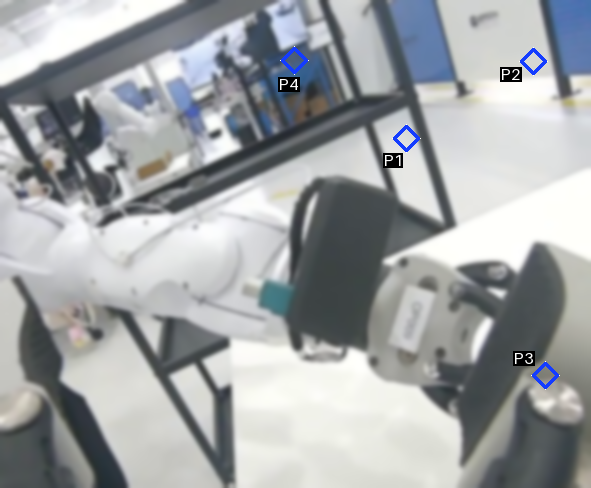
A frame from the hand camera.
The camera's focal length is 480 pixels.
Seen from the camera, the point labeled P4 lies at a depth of 10 feet.
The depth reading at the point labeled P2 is 7 feet.
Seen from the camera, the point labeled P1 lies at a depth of 9 feet.
